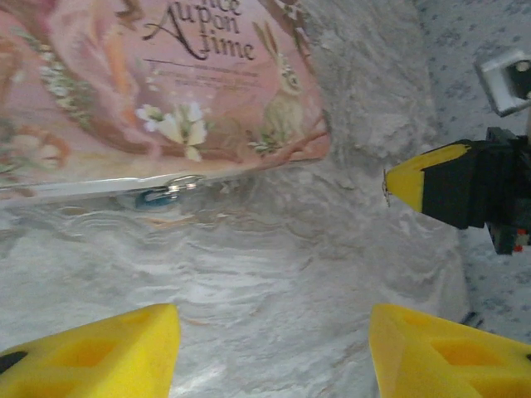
alignment move for the pink picture-printed box at (149, 83) in inches? Use a full sentence. Answer: Aiming the tool tip at the pink picture-printed box at (149, 83) without moving forward requires 2.4 inches to the left and 2.2 inches up.
How much farther forward along the gripper's axis is the pink picture-printed box at (149, 83) than the fingertips in inches? Use a full sentence. Answer: In the pointing direction, the distance still to close between the jaws and the pink picture-printed box at (149, 83) is 3.8 inches.
I need to line up with the padlock at (158, 196). How far sideways in inches? Use a full sentence. Answer: The side offset from the fingertips to the padlock at (158, 196) works out to 2.7 inches to the left.
Would moving the gripper 2 inches in its pointing direction leave it still before the padlock at (158, 196)? Answer: Yes
